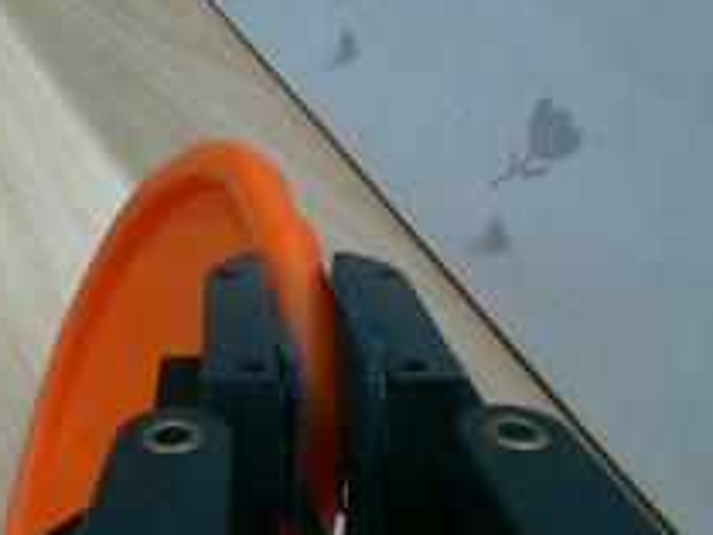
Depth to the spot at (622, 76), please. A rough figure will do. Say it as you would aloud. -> twenty centimetres
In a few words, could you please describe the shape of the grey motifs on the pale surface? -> Flowers with stems, like tulips
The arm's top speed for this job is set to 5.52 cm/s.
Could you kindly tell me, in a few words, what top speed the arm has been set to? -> 5.52 cm/s
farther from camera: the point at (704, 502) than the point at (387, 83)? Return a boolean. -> false
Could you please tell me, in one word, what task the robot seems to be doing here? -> Grasping
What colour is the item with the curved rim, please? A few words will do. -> Bright orange
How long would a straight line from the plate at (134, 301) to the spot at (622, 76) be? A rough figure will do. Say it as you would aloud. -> fourteen centimetres
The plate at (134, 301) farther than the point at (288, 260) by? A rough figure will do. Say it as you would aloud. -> nine centimetres
